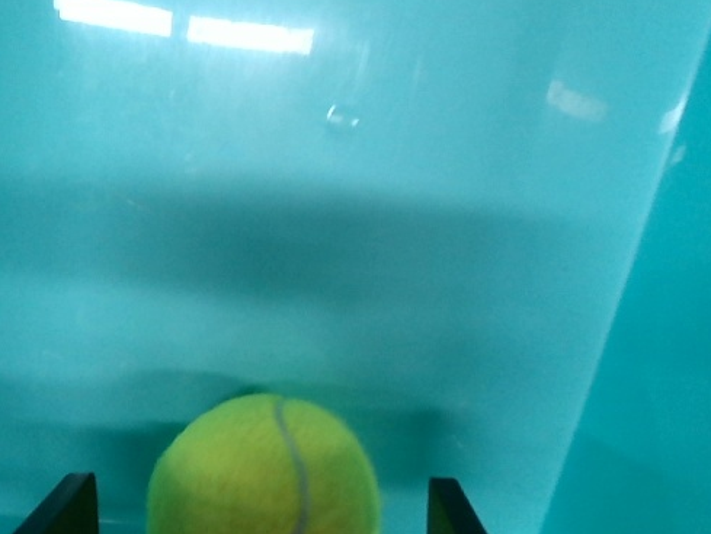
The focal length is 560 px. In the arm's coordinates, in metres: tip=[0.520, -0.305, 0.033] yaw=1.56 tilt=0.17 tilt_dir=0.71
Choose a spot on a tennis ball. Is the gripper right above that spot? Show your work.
Tennis ball: pixel (265, 509)
Where the gripper would land: (267, 490)
Gap right in the picture ~ -0.001 m
Gap up in the picture ~ 0.002 m
Picture right, in the arm's axes = (cos(yaw), sin(yaw)) = (cos(1.56), sin(1.56)) = (0.011, 1.000)
Picture up, in the arm's axes = (-sin(yaw), cos(yaw)) = (-1.000, 0.011)
Move = gap right * picture right + gap up * picture up = -0.001 * (0.011, 1.000) + 0.002 * (-1.000, 0.011) = (-0.002, -0.001) m
Target = tip + move = (0.520, -0.305) + (-0.002, -0.001) = (0.518, -0.306) m
Distance to move = sqrt((-0.002)**2 + (-0.001)**2) = 0.002 m
Lined up (within 0.02 m)? 0.002 < 0.02, so yes
